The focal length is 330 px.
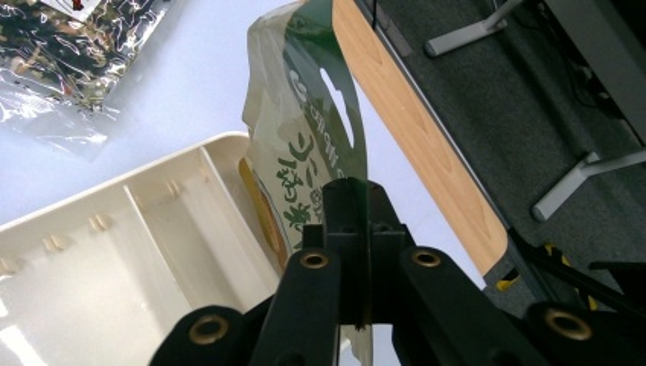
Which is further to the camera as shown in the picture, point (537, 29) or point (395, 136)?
point (537, 29)

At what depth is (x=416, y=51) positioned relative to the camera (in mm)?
1318

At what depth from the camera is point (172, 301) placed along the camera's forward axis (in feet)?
0.740

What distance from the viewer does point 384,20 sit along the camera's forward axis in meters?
1.299

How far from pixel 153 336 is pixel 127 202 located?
0.090m

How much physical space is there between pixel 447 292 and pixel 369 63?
0.339 meters

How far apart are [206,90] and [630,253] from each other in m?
1.908

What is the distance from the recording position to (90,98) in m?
0.227

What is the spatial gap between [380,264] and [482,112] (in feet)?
4.812

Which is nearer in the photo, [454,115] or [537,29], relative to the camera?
[454,115]

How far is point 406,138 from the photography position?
0.354 meters

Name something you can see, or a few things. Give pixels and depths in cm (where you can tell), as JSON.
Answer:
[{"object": "bag", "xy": [305, 145]}, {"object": "tray", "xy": [115, 229], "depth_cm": 22.3}]

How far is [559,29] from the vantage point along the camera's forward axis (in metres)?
1.602

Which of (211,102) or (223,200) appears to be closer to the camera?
(223,200)

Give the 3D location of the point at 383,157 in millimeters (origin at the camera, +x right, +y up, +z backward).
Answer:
(59, 24, -321)

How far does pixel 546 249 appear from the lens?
1256 mm

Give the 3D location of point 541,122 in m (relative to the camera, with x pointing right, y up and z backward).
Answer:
(0.976, 0.269, -1.466)

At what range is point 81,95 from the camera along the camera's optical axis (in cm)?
22.4
